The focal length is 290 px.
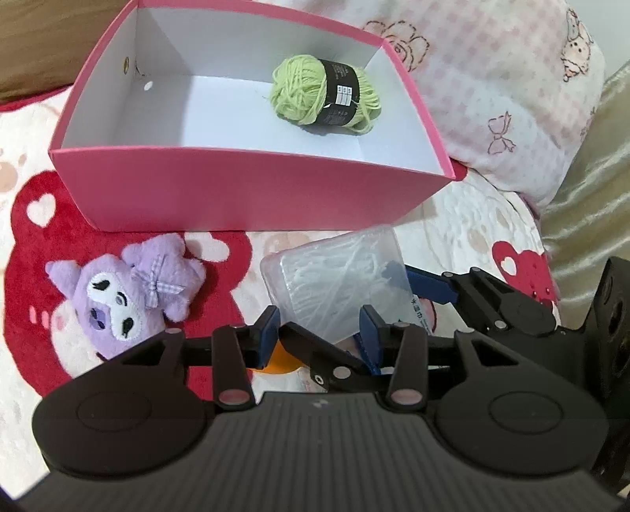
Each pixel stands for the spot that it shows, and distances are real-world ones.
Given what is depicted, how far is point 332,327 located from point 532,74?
0.467 m

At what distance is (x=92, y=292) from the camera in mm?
145

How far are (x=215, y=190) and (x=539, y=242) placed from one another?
0.541 m

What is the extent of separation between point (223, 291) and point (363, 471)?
19.3cm

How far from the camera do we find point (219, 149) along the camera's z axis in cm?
14.0

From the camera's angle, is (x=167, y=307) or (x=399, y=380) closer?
(x=399, y=380)

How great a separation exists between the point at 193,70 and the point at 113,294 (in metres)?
0.267

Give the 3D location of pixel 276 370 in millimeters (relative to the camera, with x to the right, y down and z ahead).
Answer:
(-29, 87, 188)

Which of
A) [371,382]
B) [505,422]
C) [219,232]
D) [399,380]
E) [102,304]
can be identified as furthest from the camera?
[219,232]

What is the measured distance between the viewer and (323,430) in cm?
5.1

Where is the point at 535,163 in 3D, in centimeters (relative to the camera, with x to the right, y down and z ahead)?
(37.8, -14.1, 39.4)

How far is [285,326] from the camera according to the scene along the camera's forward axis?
12.7 centimetres

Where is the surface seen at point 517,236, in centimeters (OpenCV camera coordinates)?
(33.5, -1.3, 41.2)

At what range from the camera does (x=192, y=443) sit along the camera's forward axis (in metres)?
0.045

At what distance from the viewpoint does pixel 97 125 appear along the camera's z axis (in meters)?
0.163

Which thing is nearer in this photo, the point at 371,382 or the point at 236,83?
the point at 371,382

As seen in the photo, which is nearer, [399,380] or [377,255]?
[399,380]

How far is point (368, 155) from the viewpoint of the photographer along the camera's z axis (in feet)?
1.064

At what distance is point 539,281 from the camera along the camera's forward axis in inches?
15.35

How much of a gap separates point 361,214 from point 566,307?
713 millimetres

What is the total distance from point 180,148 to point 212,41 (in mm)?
210

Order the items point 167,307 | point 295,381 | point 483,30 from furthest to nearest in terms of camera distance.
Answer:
1. point 483,30
2. point 295,381
3. point 167,307

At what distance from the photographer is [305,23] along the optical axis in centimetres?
24.6
